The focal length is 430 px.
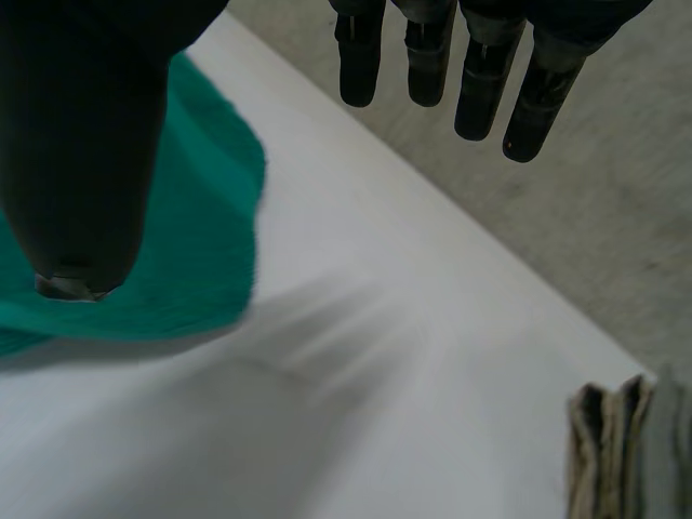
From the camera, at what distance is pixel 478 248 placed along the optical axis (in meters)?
0.573

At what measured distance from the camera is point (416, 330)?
0.339m

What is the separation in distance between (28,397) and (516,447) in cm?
28.9

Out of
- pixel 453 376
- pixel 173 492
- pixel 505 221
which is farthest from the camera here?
pixel 505 221

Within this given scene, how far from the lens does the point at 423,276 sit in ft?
1.365

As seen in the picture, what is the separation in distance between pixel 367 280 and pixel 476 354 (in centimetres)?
11.2

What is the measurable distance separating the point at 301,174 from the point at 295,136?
0.313ft

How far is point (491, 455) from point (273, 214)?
9.43 inches

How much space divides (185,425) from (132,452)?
2.4 cm

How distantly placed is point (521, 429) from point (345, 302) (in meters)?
0.162

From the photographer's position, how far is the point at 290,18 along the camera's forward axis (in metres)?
0.774

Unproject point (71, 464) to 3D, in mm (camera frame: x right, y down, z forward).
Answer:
(-99, 77, 155)

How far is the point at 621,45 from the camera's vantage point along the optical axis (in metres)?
0.526

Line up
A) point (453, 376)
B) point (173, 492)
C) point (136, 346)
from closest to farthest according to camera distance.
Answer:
point (173, 492)
point (136, 346)
point (453, 376)

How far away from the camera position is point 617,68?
0.532 meters

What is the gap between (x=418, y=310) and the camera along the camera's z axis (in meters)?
0.363

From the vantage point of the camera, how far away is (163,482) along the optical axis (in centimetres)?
16.6

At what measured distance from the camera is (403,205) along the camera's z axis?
1.754 feet

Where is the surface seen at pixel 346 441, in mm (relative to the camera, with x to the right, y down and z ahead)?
(2, 99, 227)

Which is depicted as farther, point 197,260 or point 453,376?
point 453,376

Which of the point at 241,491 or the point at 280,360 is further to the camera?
the point at 280,360

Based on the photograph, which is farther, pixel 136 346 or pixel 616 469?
pixel 616 469

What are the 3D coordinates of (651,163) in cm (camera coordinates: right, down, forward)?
(39.1, -11.7, 53.4)
